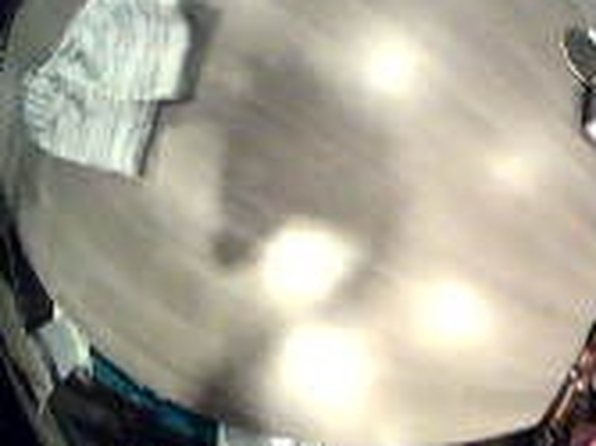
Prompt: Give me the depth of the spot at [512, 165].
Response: 32.6 cm

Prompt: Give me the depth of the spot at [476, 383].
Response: 36.1 cm

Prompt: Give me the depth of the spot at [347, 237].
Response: 35.7 cm

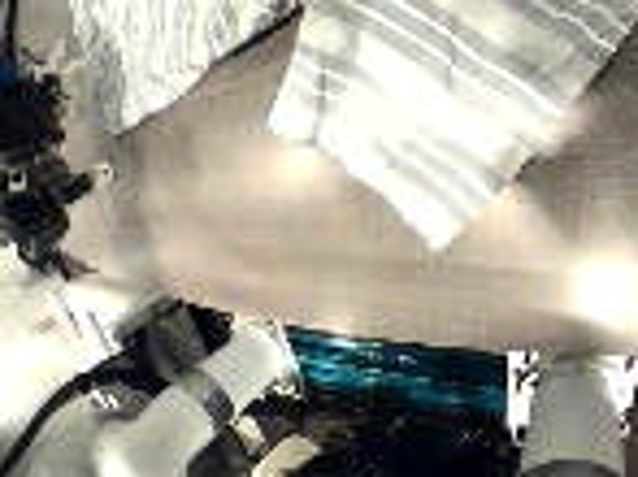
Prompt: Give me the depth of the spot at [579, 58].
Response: 12.0 cm

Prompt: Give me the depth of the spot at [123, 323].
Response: 155.9 cm

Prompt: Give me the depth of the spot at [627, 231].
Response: 14.0 cm

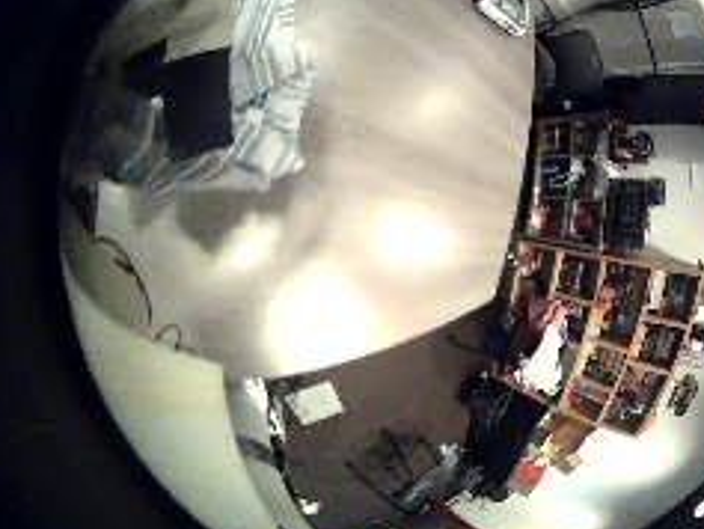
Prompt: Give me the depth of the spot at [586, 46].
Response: 33.3 cm

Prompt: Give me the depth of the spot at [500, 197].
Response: 39.0 cm

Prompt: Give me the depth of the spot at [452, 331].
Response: 160.9 cm

